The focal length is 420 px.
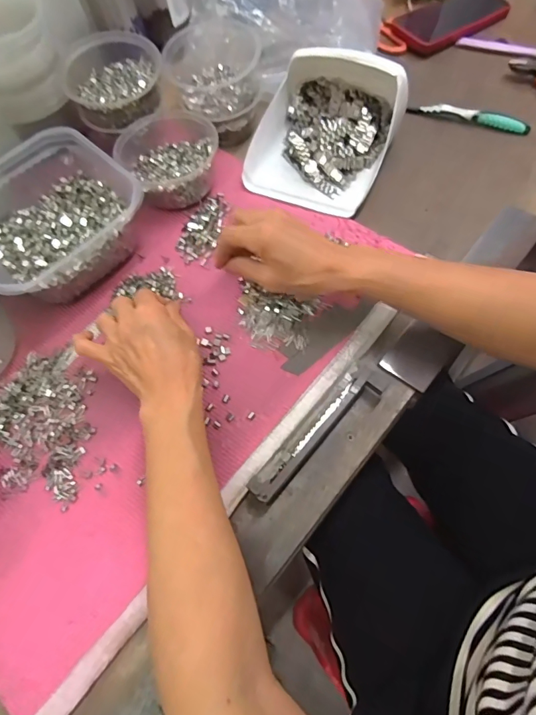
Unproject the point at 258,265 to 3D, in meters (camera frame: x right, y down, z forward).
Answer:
(-0.009, -0.084, 0.387)

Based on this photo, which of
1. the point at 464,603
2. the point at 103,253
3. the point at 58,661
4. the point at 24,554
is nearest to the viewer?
the point at 58,661

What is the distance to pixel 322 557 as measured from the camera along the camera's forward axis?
1.686ft

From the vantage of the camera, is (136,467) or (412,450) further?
(412,450)

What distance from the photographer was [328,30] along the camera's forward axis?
1.895 ft

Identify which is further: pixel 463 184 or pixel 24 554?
pixel 463 184

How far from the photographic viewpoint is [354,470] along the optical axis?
14.81 inches

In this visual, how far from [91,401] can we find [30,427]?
60 mm

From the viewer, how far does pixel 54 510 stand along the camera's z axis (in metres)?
0.370

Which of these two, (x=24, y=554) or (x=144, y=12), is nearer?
(x=24, y=554)

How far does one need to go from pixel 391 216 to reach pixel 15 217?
424 millimetres

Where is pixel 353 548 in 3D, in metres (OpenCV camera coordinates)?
(0.107, 0.237, 0.525)

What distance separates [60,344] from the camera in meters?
0.442

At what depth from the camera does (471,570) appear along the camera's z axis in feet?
1.649

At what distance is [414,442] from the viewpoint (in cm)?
57.3

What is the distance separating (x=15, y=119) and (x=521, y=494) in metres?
0.760

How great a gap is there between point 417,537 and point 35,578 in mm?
423

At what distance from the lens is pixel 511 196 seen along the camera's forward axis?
1.582 feet

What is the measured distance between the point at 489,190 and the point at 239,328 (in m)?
0.336

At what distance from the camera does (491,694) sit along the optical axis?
0.841 ft

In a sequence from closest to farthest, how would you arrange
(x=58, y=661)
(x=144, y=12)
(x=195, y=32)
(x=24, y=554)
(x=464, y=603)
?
(x=58, y=661), (x=24, y=554), (x=464, y=603), (x=195, y=32), (x=144, y=12)

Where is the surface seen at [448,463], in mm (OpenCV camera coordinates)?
(239, 141, 559)

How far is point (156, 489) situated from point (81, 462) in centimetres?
12.0
